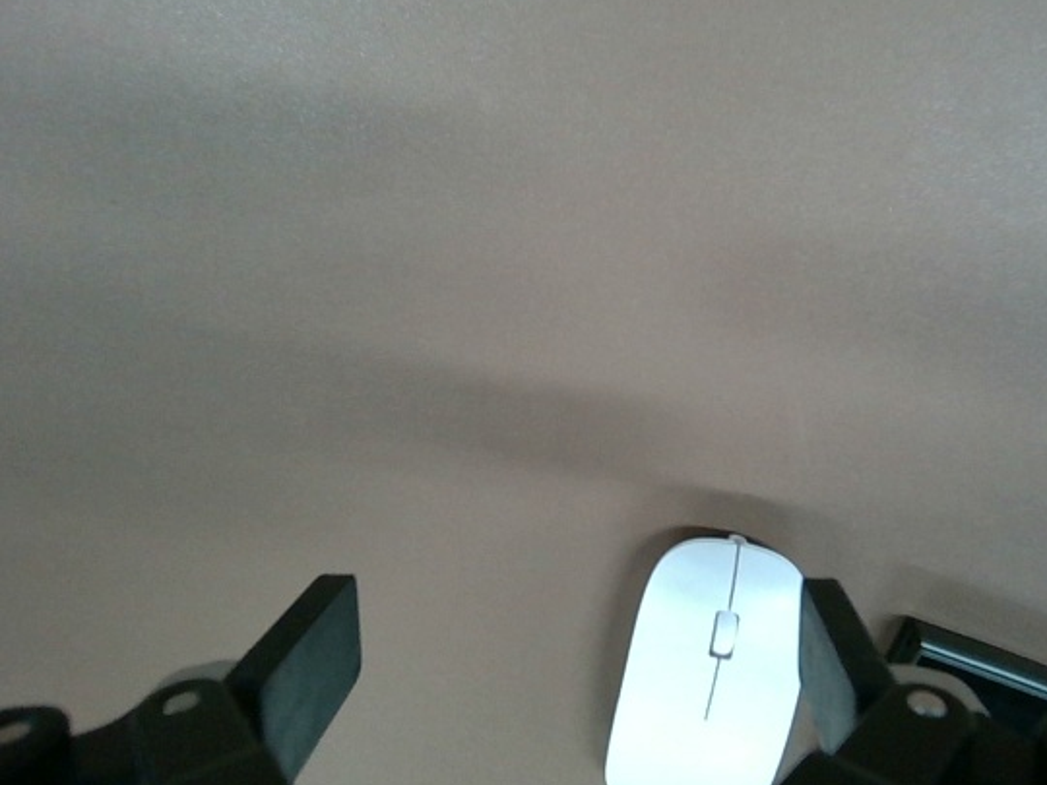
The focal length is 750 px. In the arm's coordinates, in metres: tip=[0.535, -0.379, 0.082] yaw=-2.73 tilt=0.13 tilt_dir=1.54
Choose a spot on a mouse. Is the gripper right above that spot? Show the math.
Mouse: pixel (712, 685)
Spot straight below the gripper: (610, 472)
Error right in the image ≈ 0.033 m
Error up in the image ≈ -0.062 m
Image right, in the arm's axes = (cos(yaw), sin(yaw)) = (cos(-2.73), sin(-2.73)) = (-0.916, -0.400)
Image up, in the arm's axes = (-sin(yaw), cos(yaw)) = (0.400, -0.916)
Move = error right × image right + error up × image up = 0.033 × (-0.916, -0.400) + (-0.062) × (0.400, -0.916) = (-0.055, 0.044) m
Goal = tip + move = (0.535, -0.379) + (-0.055, 0.044) = (0.480, -0.335) m
Distance to move = √((-0.055)² + 0.044²) = 0.070 m
Lined up (within 0.02 m)? 0.070 ≥ 0.02, so no
